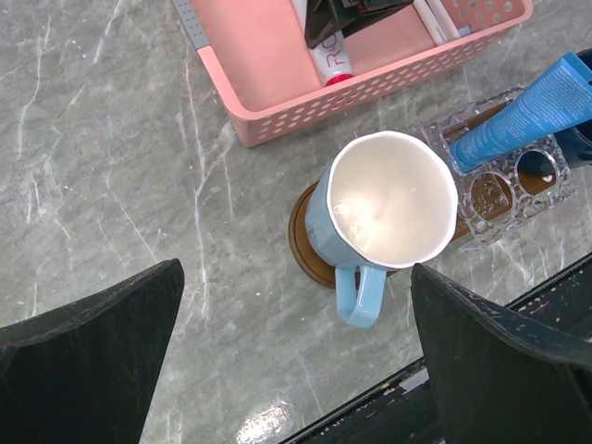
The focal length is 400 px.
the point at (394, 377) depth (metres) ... 0.35
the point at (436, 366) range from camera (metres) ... 0.12
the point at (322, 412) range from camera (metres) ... 0.34
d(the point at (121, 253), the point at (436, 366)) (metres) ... 0.29
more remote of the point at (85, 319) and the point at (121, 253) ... point at (121, 253)
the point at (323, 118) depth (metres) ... 0.38
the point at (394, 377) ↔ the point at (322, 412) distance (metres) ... 0.07
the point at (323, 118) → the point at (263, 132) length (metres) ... 0.08
